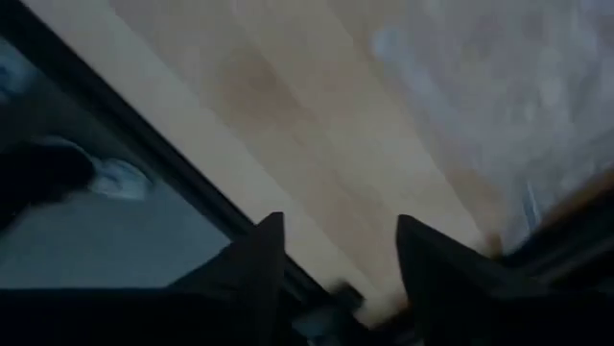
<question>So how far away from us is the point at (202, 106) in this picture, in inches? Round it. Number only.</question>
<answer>7</answer>
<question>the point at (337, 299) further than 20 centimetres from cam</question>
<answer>Yes.</answer>
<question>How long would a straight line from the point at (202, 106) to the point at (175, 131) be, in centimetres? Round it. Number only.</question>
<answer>2</answer>
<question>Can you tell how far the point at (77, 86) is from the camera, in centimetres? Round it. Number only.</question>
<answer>17</answer>
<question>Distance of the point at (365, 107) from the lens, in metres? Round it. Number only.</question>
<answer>0.18</answer>
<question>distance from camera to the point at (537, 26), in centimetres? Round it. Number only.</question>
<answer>17</answer>
